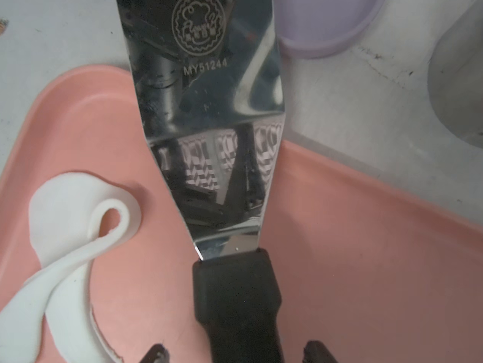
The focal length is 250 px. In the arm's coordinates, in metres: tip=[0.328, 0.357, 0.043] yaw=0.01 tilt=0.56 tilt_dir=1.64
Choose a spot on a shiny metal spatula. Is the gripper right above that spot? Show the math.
Shiny metal spatula: pixel (195, 13)
Going straight down, the gripper lands at: (228, 351)
Offset right in the image ~ -0.012 m
Offset up in the image ~ 0.114 m
Image right, in the arm's axes = (cos(yaw), sin(yaw)) = (cos(0.01), sin(0.01)) = (1.000, 0.010)
Image up, in the arm's axes = (-sin(yaw), cos(yaw)) = (-0.010, 1.000)
Move = offset right * image right + offset up * image up = -0.012 * (1.000, 0.010) + 0.114 * (-0.010, 1.000) = (-0.013, 0.114) m
New position = tip + move = (0.328, 0.357) + (-0.013, 0.114) = (0.315, 0.471) m
Distance to move = sqrt((-0.013)**2 + 0.114**2) = 0.115 m
Lined up (within 0.02 m)? 0.115 >= 0.02, so no
